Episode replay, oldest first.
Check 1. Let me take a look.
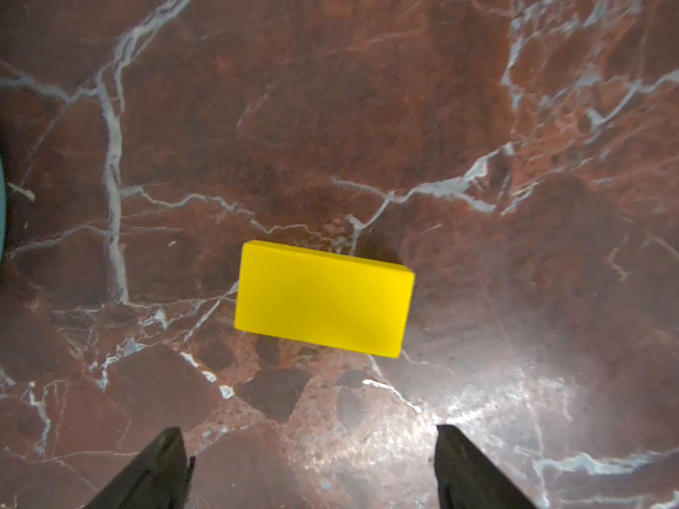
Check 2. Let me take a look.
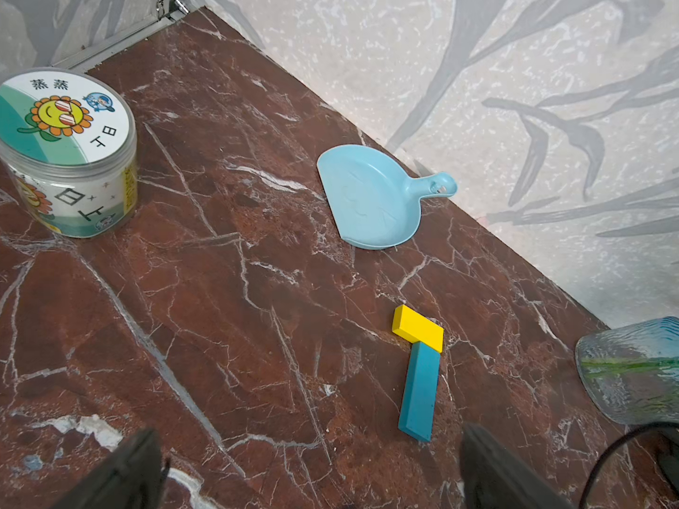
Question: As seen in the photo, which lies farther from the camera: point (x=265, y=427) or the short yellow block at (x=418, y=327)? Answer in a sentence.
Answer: Comparing point (x=265, y=427) with the short yellow block at (x=418, y=327), the object at greater depth is the short yellow block at (x=418, y=327).

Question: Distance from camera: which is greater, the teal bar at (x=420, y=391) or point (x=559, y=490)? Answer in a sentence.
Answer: Measured from the camera, the farther of the teal bar at (x=420, y=391) and point (x=559, y=490) is point (x=559, y=490).

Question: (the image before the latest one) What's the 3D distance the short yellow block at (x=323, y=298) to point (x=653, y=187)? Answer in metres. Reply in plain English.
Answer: Straight-line distance, the short yellow block at (x=323, y=298) to point (x=653, y=187): 0.124 m.

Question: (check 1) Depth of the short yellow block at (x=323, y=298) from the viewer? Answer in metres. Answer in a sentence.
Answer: The depth at the short yellow block at (x=323, y=298) is 0.112 m.

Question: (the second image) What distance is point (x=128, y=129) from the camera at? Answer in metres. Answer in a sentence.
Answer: From where the picture was taken, point (x=128, y=129) is about 0.216 m away.

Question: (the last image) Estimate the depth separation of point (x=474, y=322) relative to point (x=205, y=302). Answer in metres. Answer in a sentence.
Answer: Taking point (x=205, y=302) as the reference, point (x=474, y=322) is farther away by 0.170 m.

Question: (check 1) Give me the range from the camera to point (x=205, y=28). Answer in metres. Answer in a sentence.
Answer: The range from the camera to point (x=205, y=28) is 0.111 m.

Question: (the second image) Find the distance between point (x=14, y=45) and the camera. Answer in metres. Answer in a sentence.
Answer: The camera sees point (x=14, y=45) at a depth of 0.297 m.

